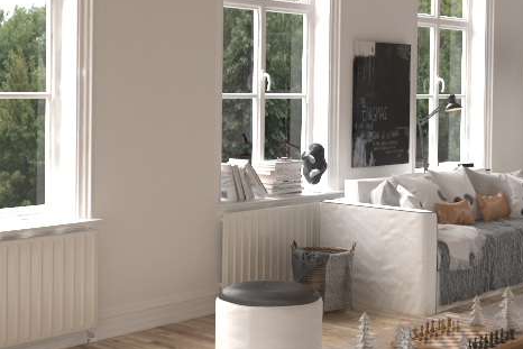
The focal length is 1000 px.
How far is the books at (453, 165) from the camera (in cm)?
828.9
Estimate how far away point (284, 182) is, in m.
6.609
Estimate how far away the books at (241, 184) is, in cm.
628.1
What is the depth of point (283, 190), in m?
6.606
